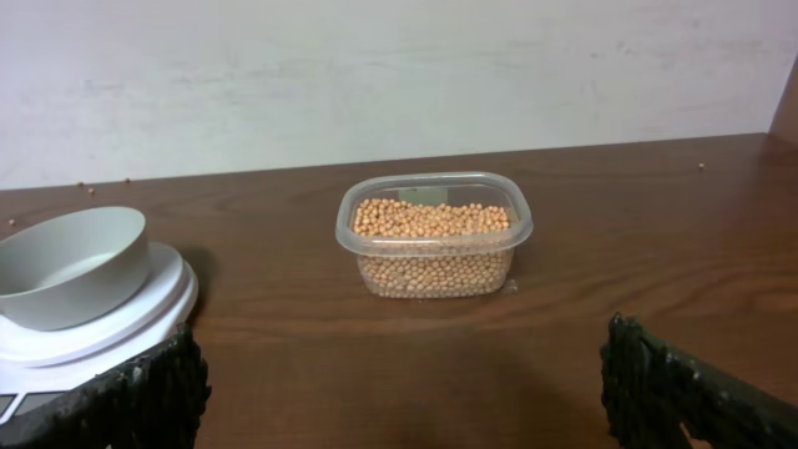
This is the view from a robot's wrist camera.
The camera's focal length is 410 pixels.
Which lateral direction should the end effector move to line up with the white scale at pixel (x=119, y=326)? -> left
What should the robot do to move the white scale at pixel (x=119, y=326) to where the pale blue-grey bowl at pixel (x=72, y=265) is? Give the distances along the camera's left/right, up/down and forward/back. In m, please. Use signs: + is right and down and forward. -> [-0.078, -0.040, +0.054]
